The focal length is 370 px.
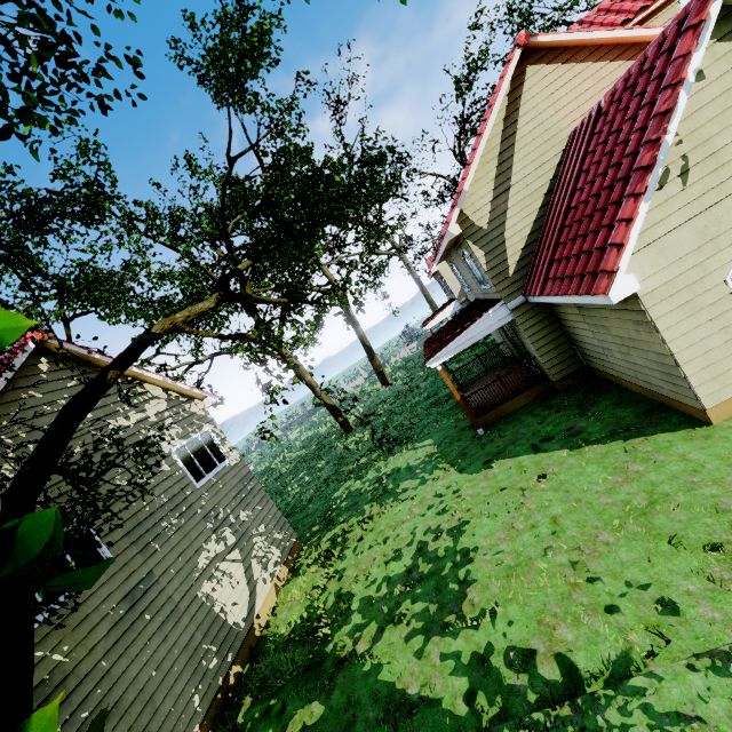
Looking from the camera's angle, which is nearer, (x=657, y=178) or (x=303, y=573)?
(x=657, y=178)

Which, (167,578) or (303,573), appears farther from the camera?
(303,573)

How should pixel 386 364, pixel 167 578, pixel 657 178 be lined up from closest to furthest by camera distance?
pixel 657 178, pixel 167 578, pixel 386 364

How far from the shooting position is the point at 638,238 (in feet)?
21.5

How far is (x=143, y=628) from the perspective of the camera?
7.59 m

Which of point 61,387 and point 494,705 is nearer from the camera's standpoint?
point 494,705

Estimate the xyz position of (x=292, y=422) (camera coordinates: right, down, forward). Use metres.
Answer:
(-10.19, 7.82, 50.53)

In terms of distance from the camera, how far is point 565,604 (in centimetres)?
558

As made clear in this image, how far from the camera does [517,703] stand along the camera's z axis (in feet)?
15.7

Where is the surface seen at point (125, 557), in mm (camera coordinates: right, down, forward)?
(-5288, 4208, 8039)

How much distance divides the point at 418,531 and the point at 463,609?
313 centimetres

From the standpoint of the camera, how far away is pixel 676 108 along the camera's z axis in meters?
5.88

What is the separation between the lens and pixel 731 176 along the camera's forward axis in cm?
620

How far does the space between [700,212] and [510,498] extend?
6.67m

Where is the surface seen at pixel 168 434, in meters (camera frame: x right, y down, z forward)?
(-5.91, 2.04, 10.96)

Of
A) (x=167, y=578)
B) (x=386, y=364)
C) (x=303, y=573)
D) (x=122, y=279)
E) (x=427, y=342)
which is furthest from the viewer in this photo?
(x=386, y=364)

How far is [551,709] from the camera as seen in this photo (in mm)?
4469

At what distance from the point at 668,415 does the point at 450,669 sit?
6748 millimetres

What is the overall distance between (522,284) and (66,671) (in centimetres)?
1380

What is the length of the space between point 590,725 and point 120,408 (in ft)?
37.2

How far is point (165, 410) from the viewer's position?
11.4m

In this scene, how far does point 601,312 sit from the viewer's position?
8.48 m

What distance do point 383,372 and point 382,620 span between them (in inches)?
1016
